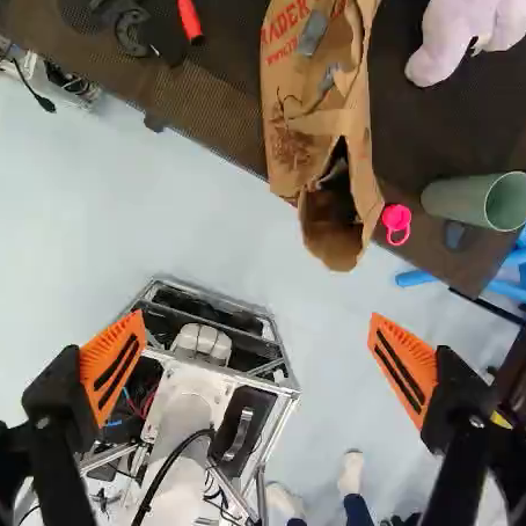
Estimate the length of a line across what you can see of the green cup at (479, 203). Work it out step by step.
Real size ≈ 8.2 cm
Opposite edges: (477, 176), (482, 226)
Size in pixels = √((482 − 477)² + (226 − 176)²) = 50 px
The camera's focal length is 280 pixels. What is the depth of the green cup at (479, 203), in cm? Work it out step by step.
Depth = focal length × real size / size in pixels = 280 × 8.2 / 50 = 45.9 cm
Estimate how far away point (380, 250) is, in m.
1.303
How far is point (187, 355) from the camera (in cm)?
78.5
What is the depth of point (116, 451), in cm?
73.5
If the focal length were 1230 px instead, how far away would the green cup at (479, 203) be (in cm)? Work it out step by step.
Depth = focal length × real size / size in pixels = 1230 × 8.2 / 50 = 201.7 cm
